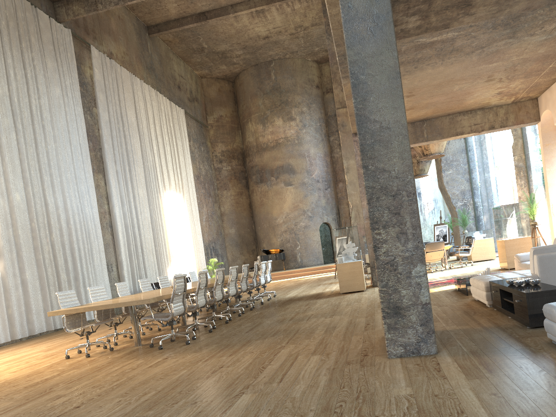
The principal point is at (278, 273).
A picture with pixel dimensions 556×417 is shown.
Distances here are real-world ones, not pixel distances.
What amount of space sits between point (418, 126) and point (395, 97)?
789 centimetres

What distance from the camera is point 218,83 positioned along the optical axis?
88.5 feet

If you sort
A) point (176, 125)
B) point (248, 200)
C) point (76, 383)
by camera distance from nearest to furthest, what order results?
point (76, 383), point (176, 125), point (248, 200)

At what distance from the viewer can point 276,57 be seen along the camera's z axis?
996 inches

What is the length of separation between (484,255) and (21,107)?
46.0 ft

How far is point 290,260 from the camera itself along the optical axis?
85.3 feet

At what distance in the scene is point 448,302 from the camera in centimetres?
742

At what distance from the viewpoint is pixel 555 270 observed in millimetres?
6212

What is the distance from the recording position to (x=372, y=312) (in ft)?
24.7

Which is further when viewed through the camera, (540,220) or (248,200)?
(248,200)

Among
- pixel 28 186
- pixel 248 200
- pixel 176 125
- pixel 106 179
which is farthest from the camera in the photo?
pixel 248 200

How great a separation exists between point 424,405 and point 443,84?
772cm

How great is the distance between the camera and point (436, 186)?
83.2 ft

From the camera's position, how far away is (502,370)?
3.56m

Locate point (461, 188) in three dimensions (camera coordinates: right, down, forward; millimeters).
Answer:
(6726, -3107, 17462)

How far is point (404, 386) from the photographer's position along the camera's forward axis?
3492 mm

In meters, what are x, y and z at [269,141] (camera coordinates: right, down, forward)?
(-0.46, -7.10, 25.87)

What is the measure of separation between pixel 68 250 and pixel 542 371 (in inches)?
479

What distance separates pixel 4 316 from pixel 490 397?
10.3 metres

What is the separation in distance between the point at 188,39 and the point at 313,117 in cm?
769

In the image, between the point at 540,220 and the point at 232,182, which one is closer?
the point at 540,220

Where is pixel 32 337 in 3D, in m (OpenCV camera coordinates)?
(-5.82, 1.54, 11.31)

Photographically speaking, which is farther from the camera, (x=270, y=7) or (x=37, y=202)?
(x=270, y=7)
